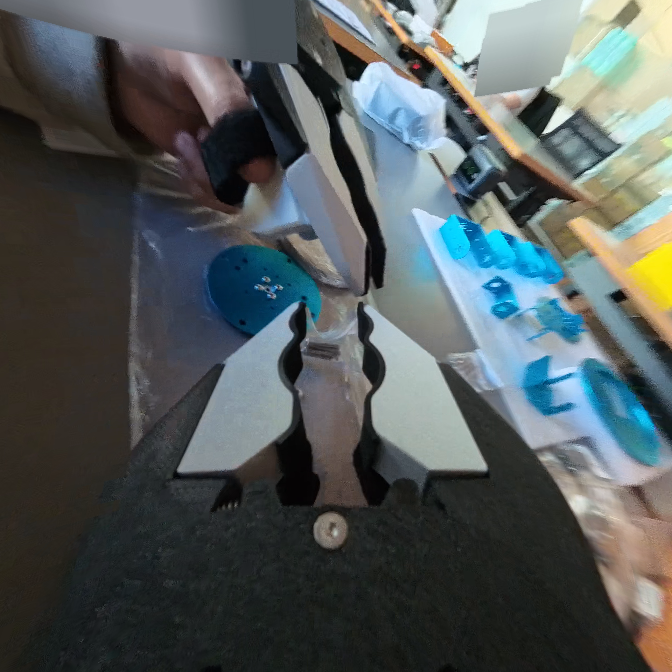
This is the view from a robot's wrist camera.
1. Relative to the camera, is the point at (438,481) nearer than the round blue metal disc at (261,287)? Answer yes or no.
Yes.
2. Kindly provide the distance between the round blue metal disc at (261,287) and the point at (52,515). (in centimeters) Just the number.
14.6
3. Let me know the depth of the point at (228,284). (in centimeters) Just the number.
18.5
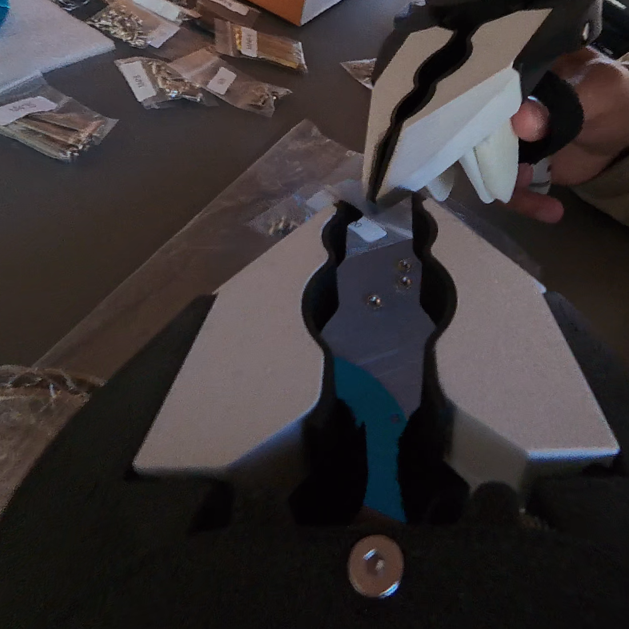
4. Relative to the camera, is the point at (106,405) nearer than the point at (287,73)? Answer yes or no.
Yes.
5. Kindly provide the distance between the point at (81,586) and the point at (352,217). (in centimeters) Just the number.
10.9
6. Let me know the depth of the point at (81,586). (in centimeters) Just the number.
6.2
